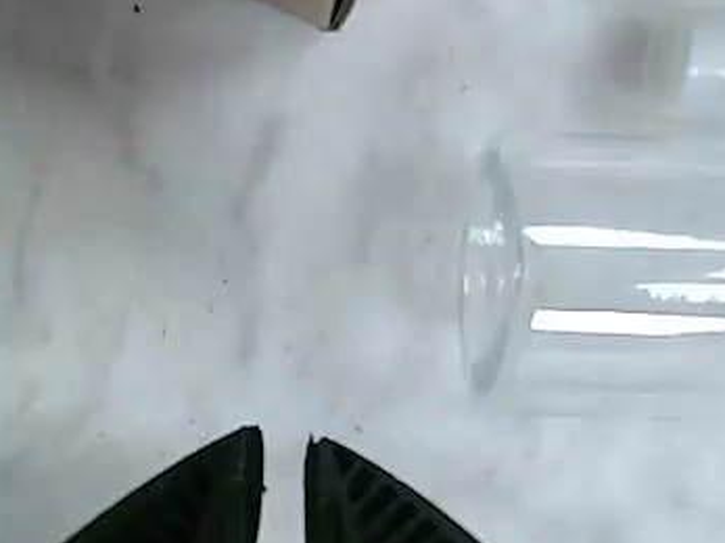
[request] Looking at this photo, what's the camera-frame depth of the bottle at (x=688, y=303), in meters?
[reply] 0.170
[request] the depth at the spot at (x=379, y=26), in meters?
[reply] 0.166
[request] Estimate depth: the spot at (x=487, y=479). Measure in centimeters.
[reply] 17.0
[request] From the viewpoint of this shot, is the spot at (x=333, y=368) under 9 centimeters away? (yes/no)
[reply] No.
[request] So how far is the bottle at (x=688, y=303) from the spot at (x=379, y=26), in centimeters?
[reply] 7.3
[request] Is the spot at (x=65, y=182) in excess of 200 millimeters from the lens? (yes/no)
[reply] No.
